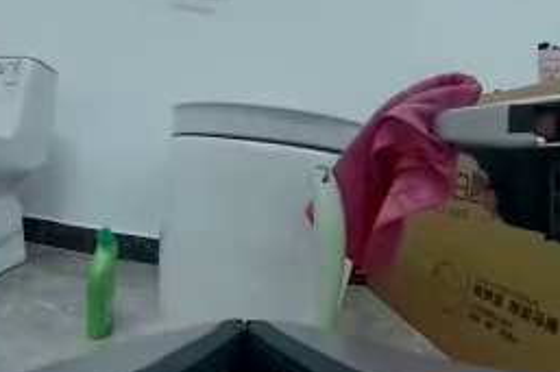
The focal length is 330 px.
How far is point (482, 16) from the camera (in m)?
1.208
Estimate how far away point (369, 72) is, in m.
1.170
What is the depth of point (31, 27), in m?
1.062
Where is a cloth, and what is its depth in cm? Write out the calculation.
Pixel: (406, 157)
Edges: (359, 130), (447, 202)
Apparent size = √((447 − 359)² + (202 − 130)²) = 114 px
Real size ≈ 9.3 cm
Distance from the camera = focal length × real size / apparent size = 330 × 9.3 / 114 = 26.9 cm
